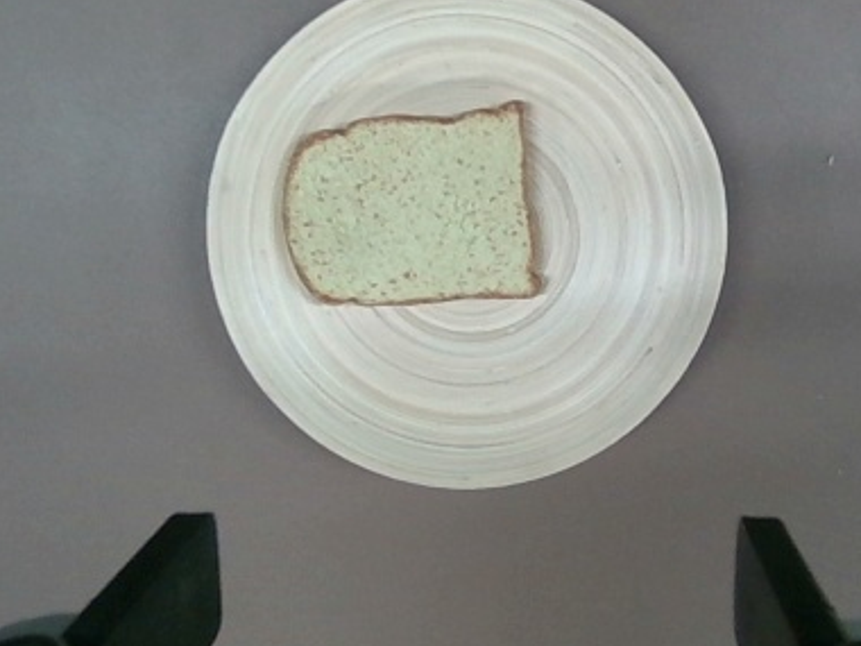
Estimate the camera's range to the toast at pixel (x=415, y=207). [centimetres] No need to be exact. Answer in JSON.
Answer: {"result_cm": 51}
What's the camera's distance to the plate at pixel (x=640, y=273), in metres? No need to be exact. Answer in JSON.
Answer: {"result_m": 0.53}
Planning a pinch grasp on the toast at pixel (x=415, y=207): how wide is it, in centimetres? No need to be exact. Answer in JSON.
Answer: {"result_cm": 14}
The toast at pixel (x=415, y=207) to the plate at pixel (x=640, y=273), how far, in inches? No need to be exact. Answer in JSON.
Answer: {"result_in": 6}
